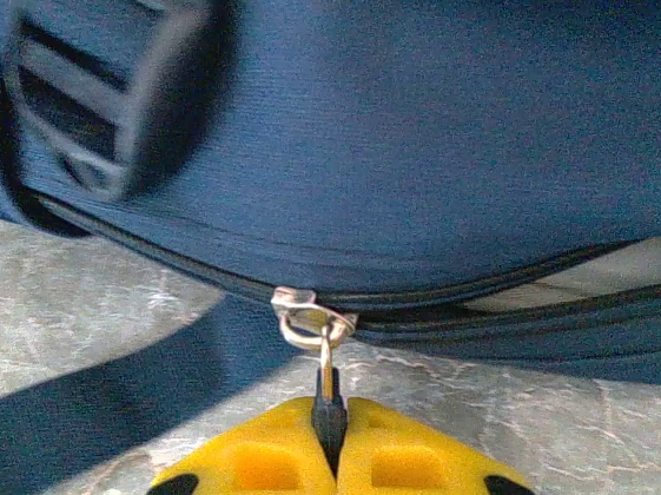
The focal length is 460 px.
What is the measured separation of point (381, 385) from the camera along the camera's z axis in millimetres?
115

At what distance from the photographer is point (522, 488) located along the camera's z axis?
0.197 feet

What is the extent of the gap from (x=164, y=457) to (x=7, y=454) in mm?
44

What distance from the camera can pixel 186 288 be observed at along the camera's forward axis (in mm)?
136

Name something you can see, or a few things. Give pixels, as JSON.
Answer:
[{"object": "pale strip", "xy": [620, 282]}, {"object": "blurred dark buckle", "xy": [88, 100]}]

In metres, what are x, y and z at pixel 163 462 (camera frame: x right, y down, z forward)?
(-0.044, 0.056, 0.121)

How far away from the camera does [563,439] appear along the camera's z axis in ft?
0.34

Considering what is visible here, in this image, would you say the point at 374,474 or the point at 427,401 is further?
the point at 427,401

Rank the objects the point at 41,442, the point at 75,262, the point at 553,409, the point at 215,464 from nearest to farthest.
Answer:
the point at 215,464 → the point at 553,409 → the point at 41,442 → the point at 75,262

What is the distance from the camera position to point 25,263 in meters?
0.15

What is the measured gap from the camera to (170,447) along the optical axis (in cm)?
12.2

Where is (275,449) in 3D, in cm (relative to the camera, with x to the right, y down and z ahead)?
(-0.9, 3.1, 7.1)

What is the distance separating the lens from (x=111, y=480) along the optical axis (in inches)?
4.81

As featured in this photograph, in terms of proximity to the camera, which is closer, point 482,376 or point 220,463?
point 220,463

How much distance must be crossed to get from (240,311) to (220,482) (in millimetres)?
65

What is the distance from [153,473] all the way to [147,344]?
0.03 metres

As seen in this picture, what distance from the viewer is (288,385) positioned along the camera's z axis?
0.393ft

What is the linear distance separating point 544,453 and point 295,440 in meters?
0.06
